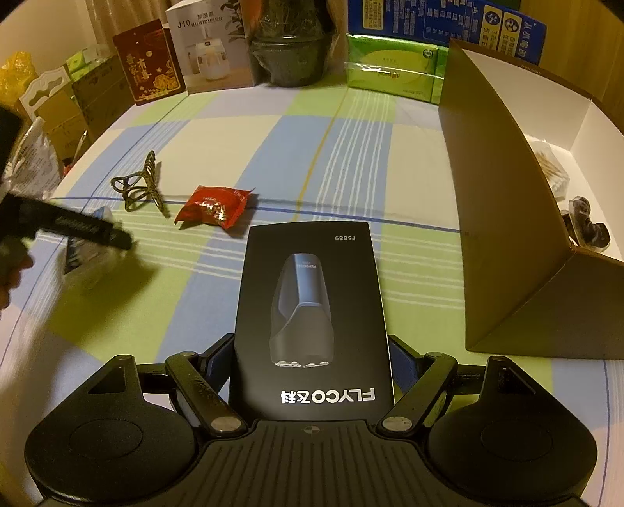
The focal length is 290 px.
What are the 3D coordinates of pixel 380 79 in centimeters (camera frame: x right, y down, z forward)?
(10.5, -28.6, 36.2)

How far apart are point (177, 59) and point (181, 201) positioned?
33.1 cm

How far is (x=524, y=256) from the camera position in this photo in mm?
114

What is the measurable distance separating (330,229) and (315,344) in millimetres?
63

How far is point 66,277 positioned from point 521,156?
32.9 centimetres

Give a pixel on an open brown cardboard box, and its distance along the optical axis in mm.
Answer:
(506, 194), 138 mm

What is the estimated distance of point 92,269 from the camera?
0.632 ft

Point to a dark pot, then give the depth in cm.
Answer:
[289, 50], 33.7 cm

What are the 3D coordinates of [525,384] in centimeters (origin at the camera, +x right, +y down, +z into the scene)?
(6.5, 3.4, 6.5)

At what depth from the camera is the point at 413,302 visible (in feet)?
0.656

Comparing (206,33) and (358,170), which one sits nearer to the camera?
(358,170)

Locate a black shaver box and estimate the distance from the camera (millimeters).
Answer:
(312, 304), 127 millimeters

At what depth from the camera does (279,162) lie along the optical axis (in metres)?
0.296

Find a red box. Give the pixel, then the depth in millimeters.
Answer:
(151,62), 372 millimeters

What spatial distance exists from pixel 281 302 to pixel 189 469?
91 millimetres

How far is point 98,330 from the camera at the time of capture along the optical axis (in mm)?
198

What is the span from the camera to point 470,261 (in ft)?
0.648

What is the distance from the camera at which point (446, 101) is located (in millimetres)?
296

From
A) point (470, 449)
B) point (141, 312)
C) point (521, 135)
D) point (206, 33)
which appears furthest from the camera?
point (206, 33)

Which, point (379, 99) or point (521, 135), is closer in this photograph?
point (521, 135)

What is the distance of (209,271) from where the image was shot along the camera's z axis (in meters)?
0.226

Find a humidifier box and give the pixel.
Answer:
(210, 50)
